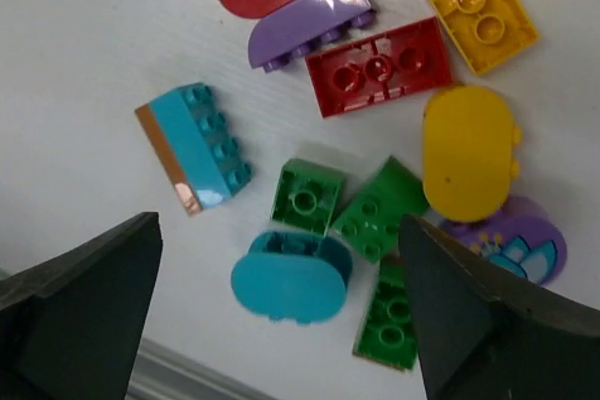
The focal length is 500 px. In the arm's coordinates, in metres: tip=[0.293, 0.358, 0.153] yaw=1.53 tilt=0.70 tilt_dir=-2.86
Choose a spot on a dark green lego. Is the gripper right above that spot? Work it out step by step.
Dark green lego: pixel (385, 342)
Going straight down, the gripper lands at: (351, 148)
Offset right in the picture ≈ 0.025 m
Offset up in the picture ≈ -0.101 m
Picture right, in the arm's axes = (cos(yaw), sin(yaw)) = (cos(1.53), sin(1.53)) = (0.041, 0.999)
Picture up, in the arm's axes = (-sin(yaw), cos(yaw)) = (-0.999, 0.041)
Move = offset right · picture right + offset up · picture up = 0.025 · (0.041, 0.999) + (-0.101) · (-0.999, 0.041) = (0.102, 0.021) m
Goal = tip + move = (0.293, 0.358) + (0.102, 0.021) = (0.395, 0.379) m
Distance to move = √(0.102² + 0.021²) = 0.104 m
Lined up (within 0.02 m)? 0.104 ≥ 0.02, so no
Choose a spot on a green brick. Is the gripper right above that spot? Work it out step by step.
Green brick: pixel (309, 186)
Going straight down, the gripper lands at: (351, 148)
Offset right in the picture ≈ -0.019 m
Offset up in the picture ≈ -0.018 m
Picture right, in the arm's axes = (cos(yaw), sin(yaw)) = (cos(1.53), sin(1.53)) = (0.041, 0.999)
Picture up, in the arm's axes = (-sin(yaw), cos(yaw)) = (-0.999, 0.041)
Move = offset right · picture right + offset up · picture up = -0.019 · (0.041, 0.999) + (-0.018) · (-0.999, 0.041) = (0.017, -0.020) m
Goal = tip + move = (0.293, 0.358) + (0.017, -0.020) = (0.310, 0.338) m
Distance to move = √(0.017² + (-0.020)²) = 0.026 m
Lined up (within 0.02 m)? 0.026 ≥ 0.02, so no
